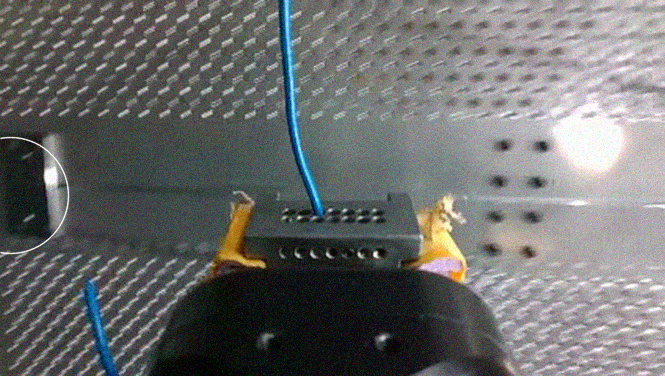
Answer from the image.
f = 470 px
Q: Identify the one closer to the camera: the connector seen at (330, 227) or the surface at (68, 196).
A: The connector seen at (330, 227) sits closer.
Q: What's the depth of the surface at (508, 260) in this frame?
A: It's 41.2 centimeters away.
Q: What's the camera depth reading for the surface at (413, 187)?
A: Looks like 41.0 centimeters.
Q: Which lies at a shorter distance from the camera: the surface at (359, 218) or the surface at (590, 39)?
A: Going with the surface at (359, 218).
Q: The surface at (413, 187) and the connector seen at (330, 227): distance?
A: They're about 30.6 centimeters apart.
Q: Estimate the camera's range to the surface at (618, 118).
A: Its depth is about 37.8 centimeters.
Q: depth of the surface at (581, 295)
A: It's roughly 41.0 centimeters from the lens.
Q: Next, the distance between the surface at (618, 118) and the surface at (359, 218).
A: The distance is about 35.0 centimeters.
